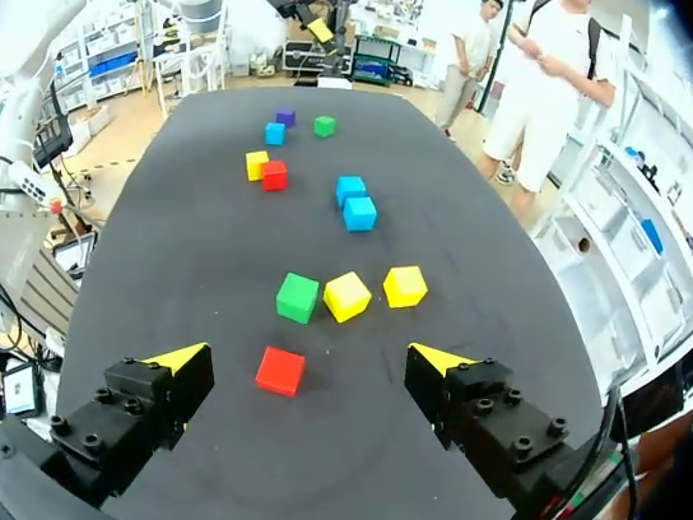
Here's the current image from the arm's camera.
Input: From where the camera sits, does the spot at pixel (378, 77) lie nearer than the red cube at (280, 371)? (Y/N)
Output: N.
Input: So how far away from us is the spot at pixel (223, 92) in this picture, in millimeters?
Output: 587 millimeters.
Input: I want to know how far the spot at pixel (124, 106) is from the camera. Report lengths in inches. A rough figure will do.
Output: 85 inches.
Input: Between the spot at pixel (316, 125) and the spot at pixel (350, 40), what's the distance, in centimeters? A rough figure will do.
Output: 361 centimeters.
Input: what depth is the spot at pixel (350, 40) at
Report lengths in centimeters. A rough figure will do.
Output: 279 centimeters.
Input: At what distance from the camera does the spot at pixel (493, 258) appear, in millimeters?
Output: 346 millimeters.
